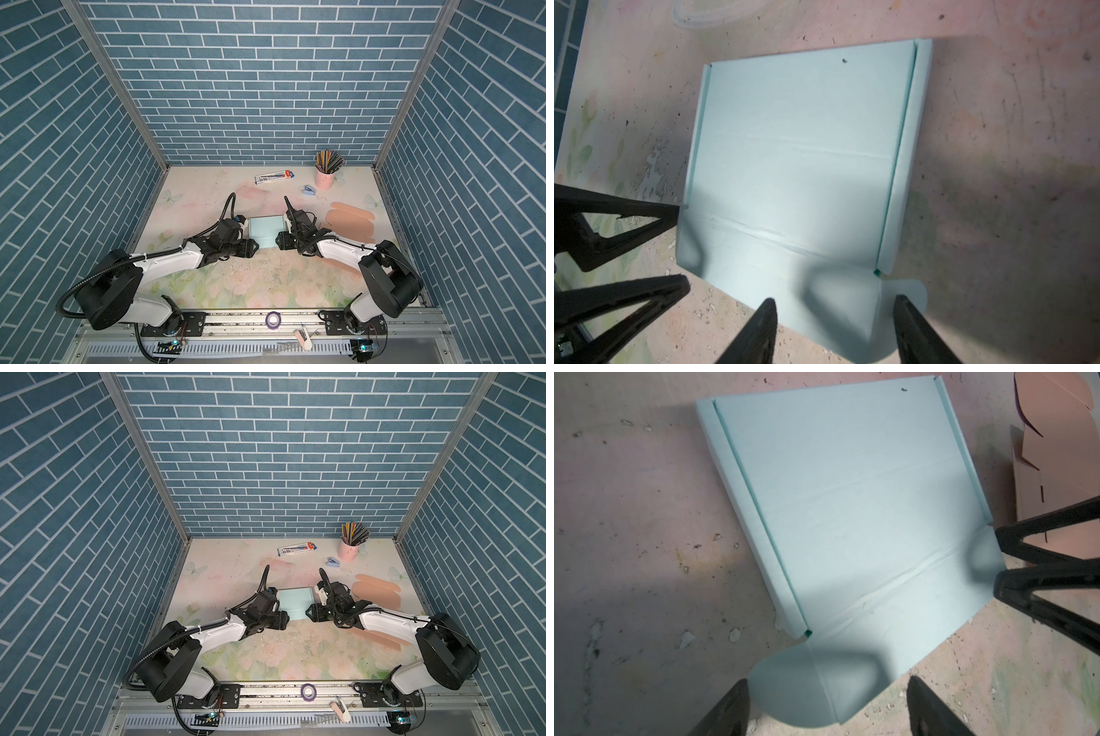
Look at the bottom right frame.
<question>Does the end effector have to travel left to line up with the box seen at (x=847, y=496)? Answer yes or no.</question>
<answer>no</answer>
<question>Robot, how far forward along the approach axis is the box seen at (x=847, y=496) from your fingertips? (in cm)</question>
<answer>approximately 4.9 centimeters</answer>
<question>Which way, up or down in its own camera frame, should the end effector shift to point directly at the box seen at (x=847, y=496)?</question>
<answer>up</answer>
